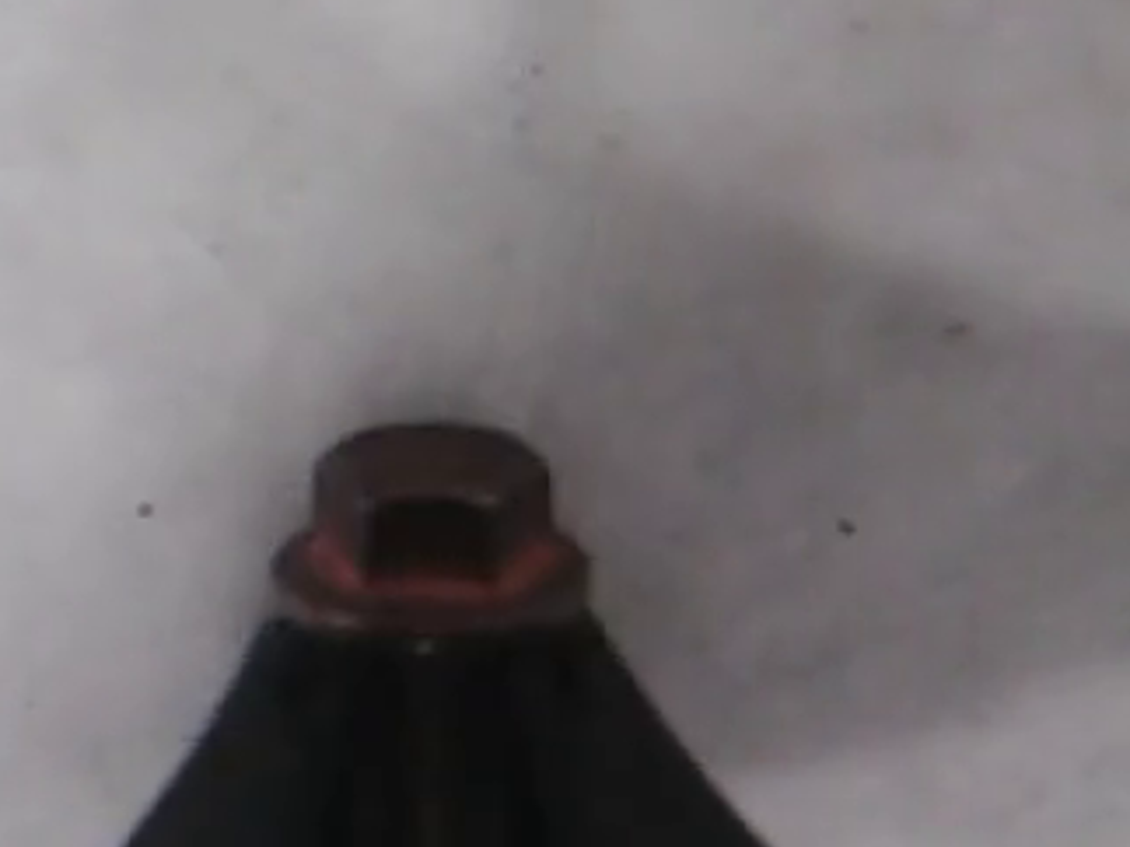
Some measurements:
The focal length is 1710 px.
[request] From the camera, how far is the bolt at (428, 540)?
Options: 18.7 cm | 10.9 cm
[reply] 10.9 cm
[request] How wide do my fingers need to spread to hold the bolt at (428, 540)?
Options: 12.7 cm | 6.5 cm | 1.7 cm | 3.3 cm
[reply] 1.7 cm
